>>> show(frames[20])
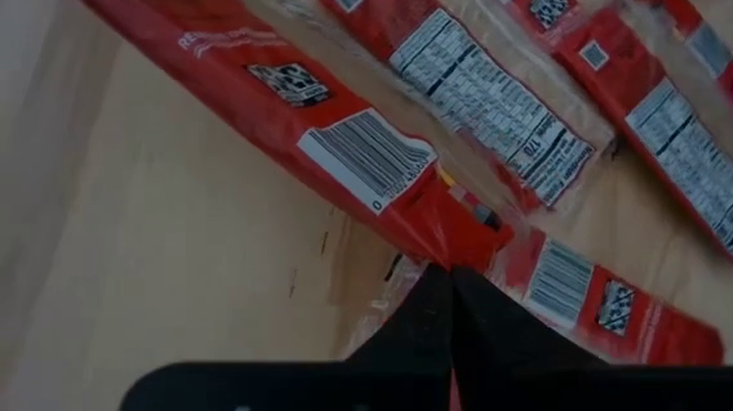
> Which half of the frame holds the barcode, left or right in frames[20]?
right
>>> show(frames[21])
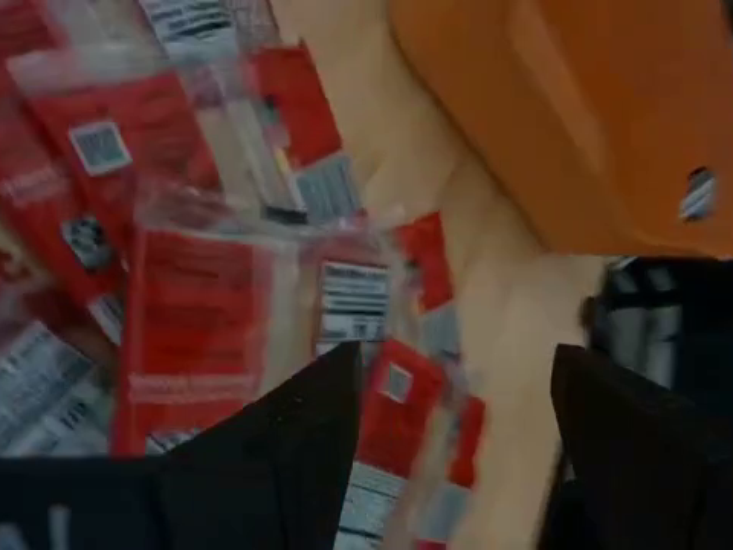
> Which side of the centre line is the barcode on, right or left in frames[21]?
left
